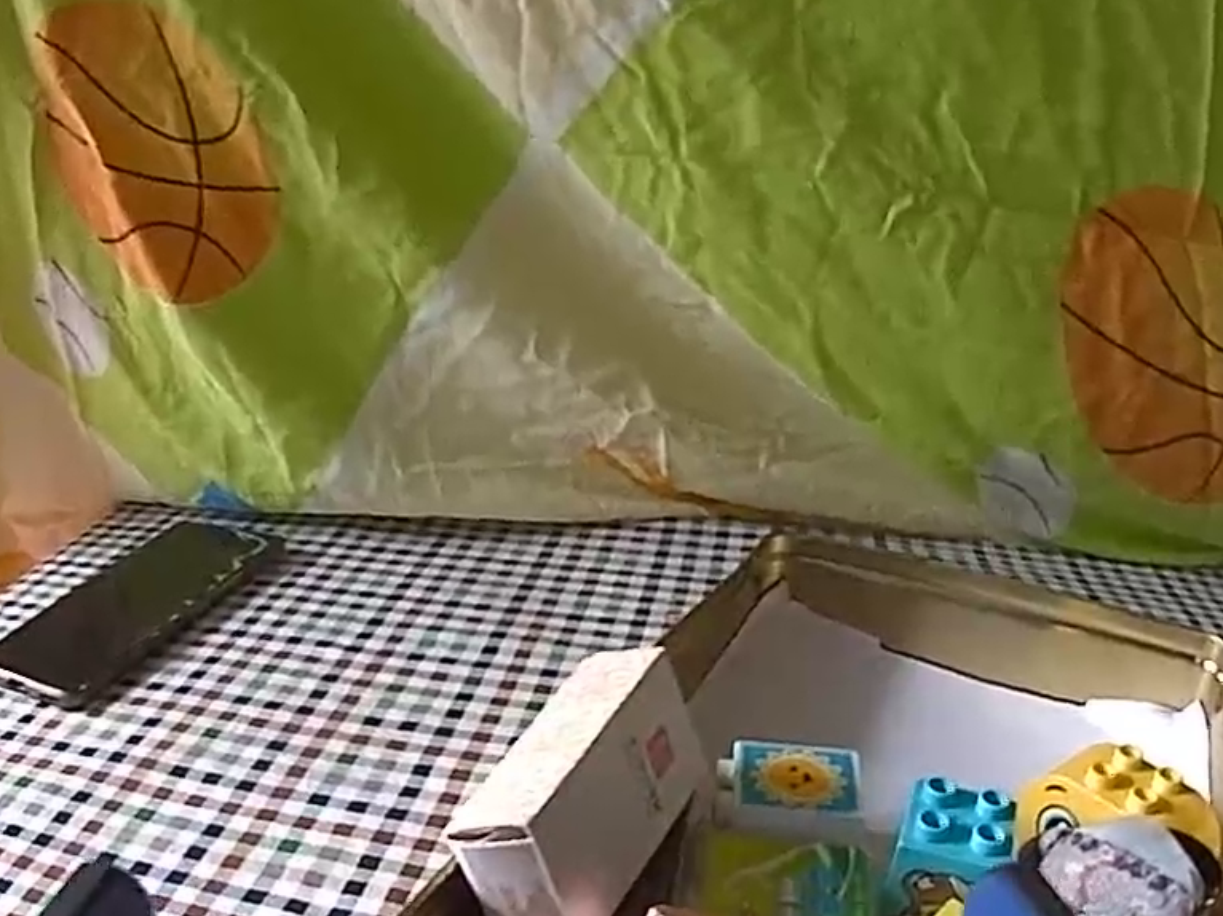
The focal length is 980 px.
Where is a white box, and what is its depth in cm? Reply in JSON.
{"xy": [559, 830], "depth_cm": 21.1}
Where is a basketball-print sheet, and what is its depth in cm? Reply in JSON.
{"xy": [1091, 24], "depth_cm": 33.2}
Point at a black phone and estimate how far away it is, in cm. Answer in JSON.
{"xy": [71, 650], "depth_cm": 38.1}
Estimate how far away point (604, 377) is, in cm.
46.7
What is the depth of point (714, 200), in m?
0.408
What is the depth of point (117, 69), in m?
0.392
